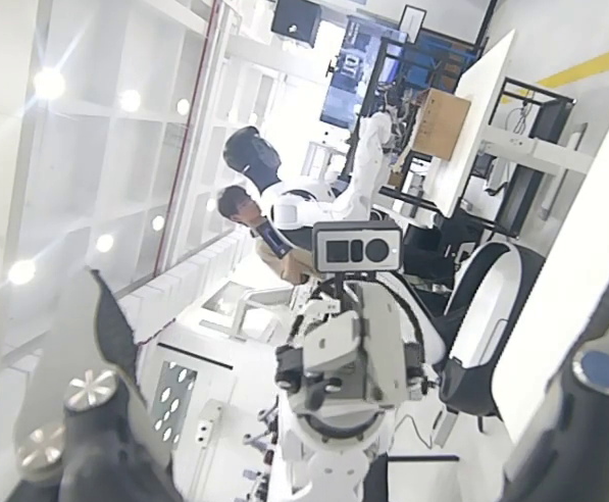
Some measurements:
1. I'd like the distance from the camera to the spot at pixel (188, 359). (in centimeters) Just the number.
584
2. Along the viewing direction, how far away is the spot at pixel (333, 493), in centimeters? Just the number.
40
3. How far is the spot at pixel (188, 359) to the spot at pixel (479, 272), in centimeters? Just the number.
466
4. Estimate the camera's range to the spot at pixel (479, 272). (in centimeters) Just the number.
187
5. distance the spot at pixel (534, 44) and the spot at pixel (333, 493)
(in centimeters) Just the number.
337
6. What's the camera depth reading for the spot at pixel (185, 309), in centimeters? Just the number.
624
